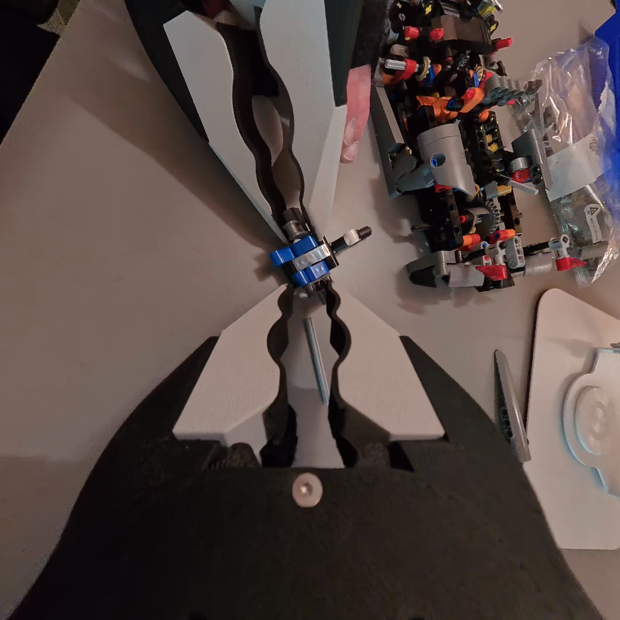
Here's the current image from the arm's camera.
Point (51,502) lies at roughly 0.117 meters from the camera.
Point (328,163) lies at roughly 0.121 meters from the camera.
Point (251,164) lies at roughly 0.127 meters from the camera.
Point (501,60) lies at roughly 0.251 meters from the camera.
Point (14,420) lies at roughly 0.116 meters from the camera.
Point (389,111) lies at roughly 0.187 meters from the camera.
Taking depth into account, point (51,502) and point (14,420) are 0.040 meters apart.
